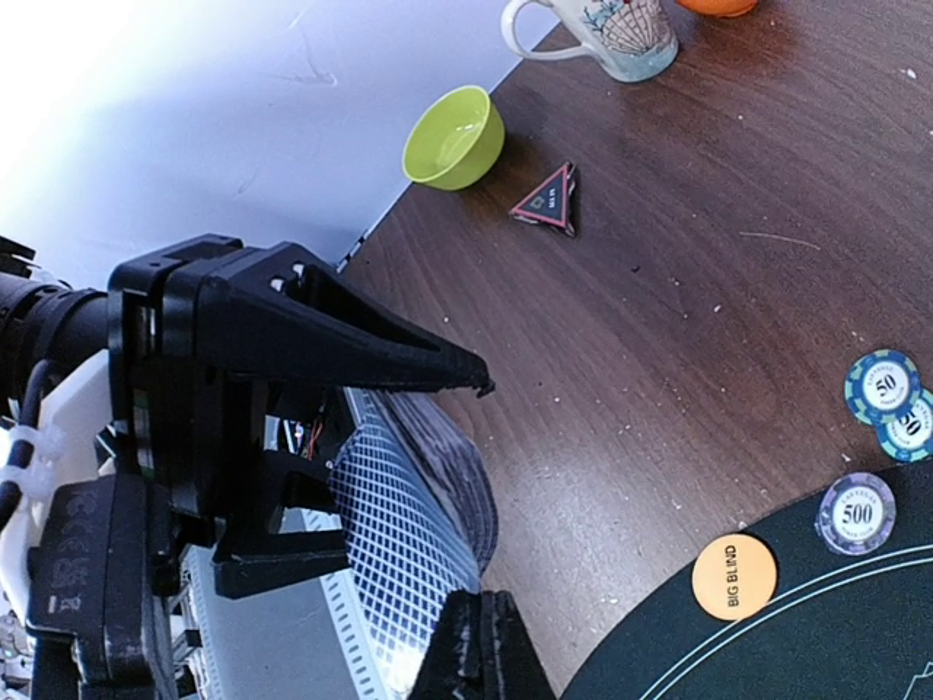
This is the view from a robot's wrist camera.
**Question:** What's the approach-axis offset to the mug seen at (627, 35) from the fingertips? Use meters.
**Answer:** roughly 0.332 m

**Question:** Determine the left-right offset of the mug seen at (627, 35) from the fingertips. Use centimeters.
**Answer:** right 11.9 cm

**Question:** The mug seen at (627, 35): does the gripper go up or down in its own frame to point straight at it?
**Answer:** up

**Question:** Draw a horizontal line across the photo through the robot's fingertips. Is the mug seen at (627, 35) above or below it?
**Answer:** above

